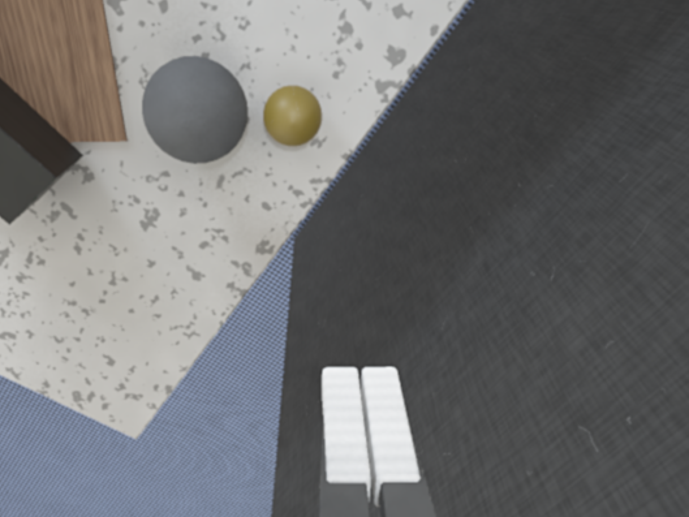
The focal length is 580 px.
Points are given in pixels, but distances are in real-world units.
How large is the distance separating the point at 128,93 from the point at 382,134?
2.264ft

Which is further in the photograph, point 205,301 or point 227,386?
point 227,386

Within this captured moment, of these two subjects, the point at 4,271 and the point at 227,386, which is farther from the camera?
the point at 227,386

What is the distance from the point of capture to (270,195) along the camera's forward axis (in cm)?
43.6

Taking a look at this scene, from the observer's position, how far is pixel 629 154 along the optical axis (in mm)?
427

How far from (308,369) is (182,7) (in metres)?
0.467

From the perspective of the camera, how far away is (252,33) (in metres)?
0.384

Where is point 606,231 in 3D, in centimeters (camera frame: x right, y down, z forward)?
(17.7, -1.8, 40.2)

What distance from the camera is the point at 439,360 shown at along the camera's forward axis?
0.487 m

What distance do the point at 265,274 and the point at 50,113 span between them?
2.747 feet

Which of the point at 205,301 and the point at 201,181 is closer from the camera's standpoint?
the point at 201,181

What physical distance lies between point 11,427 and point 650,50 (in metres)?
1.517

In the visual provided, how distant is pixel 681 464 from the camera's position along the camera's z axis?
270 millimetres

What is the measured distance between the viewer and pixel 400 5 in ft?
1.251

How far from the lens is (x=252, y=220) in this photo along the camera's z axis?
44.5cm

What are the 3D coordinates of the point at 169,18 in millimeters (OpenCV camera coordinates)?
(-114, -156, 378)

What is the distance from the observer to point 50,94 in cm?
39.3
